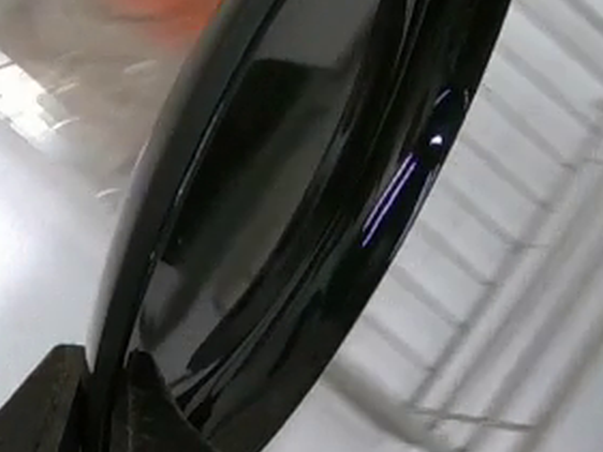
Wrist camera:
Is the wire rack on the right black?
No, the wire rack is white.
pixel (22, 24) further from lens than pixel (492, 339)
no
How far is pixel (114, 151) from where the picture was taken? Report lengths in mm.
407 millimeters
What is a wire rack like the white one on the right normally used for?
It is normally used for holding or drying things such as dishes.
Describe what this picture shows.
A shiny black plate or shallow dish is seen up close and tilted at the gripper, with a white wire rack on the right and a blurry pale surface with a patch of orange on the left.
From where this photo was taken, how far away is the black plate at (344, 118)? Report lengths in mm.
203 millimeters
